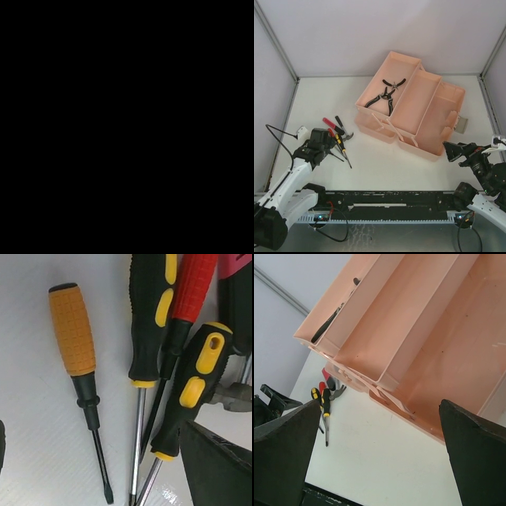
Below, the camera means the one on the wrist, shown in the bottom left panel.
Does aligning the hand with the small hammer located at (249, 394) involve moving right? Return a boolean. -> true
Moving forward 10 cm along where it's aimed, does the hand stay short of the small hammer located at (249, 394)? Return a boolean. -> false
